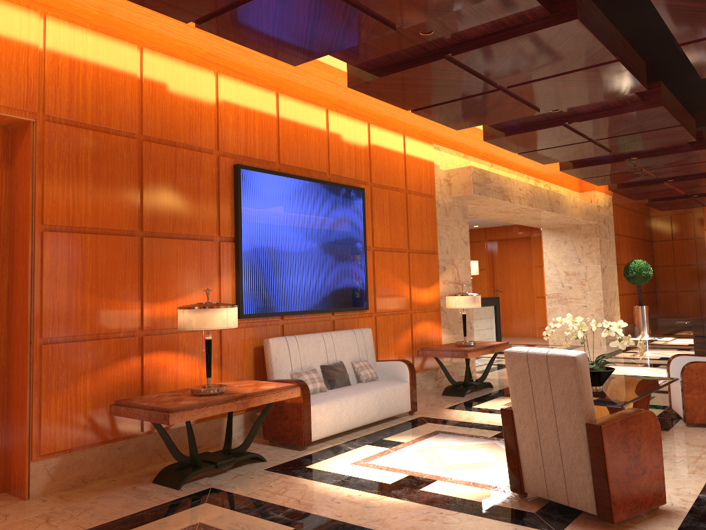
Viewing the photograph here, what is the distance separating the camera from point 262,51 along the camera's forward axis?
4.89 m

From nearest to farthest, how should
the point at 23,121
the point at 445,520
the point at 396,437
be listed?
the point at 445,520, the point at 23,121, the point at 396,437

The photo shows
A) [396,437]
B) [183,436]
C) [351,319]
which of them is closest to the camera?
[183,436]

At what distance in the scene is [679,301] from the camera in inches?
745

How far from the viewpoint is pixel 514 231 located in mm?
16478

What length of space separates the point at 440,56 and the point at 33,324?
378 cm

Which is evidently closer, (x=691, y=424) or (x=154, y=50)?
(x=154, y=50)

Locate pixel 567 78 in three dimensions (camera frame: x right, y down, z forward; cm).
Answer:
(202, -153, 576)

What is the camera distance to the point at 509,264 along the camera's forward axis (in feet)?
55.4

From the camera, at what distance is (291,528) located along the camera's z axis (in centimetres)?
350

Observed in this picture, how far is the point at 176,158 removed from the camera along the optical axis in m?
5.29

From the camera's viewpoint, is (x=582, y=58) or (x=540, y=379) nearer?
(x=540, y=379)

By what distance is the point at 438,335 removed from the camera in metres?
8.53

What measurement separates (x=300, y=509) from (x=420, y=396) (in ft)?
13.6

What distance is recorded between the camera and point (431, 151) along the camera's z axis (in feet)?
28.8

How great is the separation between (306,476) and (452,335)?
189 inches

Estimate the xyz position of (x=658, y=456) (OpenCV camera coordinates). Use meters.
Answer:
(1.78, 1.26, 3.57)

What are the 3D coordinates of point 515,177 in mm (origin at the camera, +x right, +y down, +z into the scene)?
(2987, -1155, 11241)

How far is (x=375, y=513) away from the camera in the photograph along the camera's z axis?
3693mm

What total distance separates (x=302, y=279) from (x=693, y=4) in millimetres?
4124

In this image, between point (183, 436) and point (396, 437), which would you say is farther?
point (396, 437)

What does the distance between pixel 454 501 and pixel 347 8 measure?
10.9 ft

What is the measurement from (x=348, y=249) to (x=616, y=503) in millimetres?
4187
